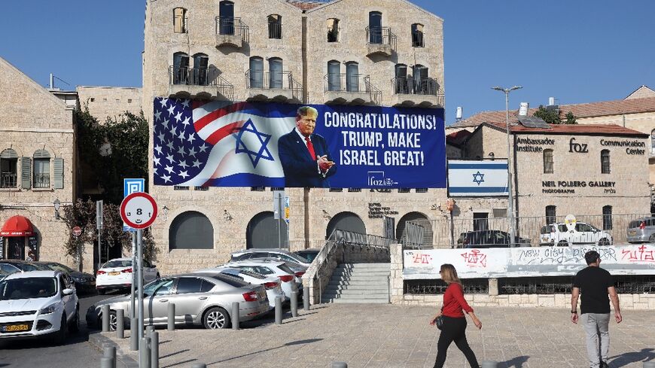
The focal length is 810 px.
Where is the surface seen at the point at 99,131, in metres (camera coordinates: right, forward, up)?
(-14.06, 49.53, 3.24)

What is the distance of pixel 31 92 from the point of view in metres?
43.3

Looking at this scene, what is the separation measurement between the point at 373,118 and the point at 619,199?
16941 millimetres

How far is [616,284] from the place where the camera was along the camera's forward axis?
23672mm

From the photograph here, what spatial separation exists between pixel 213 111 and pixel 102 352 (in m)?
29.9

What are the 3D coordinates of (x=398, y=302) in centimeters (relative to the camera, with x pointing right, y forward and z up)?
(219, 2473, -363)

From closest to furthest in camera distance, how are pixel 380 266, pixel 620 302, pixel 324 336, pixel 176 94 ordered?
pixel 324 336, pixel 620 302, pixel 380 266, pixel 176 94

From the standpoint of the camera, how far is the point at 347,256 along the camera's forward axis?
104 feet

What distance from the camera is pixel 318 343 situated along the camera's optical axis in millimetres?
16453

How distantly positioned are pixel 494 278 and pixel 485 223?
7.30 ft

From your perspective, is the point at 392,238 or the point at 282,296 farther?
the point at 392,238

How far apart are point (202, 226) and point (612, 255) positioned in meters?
26.9

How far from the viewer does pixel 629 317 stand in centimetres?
2105

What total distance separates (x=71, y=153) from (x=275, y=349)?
30.5 meters

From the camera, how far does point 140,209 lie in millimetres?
13672

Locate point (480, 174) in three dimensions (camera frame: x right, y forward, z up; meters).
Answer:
(9.47, 49.78, 0.61)

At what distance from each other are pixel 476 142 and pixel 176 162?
2082 centimetres

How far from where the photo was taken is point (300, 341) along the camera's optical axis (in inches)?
664

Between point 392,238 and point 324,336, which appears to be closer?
point 324,336

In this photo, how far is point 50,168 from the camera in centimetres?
4319

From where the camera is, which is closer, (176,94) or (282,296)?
(282,296)

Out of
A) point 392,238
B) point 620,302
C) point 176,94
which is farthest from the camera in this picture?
point 176,94

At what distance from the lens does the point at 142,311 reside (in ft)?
46.3
